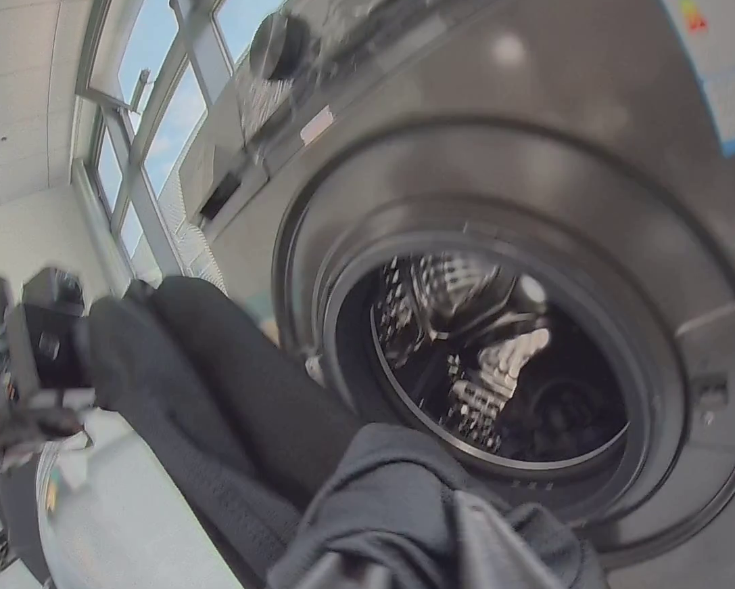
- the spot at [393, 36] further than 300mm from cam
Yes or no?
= no
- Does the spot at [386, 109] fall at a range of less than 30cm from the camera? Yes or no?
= yes
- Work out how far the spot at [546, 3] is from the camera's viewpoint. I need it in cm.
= 12.9
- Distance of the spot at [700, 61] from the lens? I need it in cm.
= 9.5
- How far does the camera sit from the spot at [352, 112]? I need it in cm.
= 23.0
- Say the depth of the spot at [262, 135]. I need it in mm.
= 291
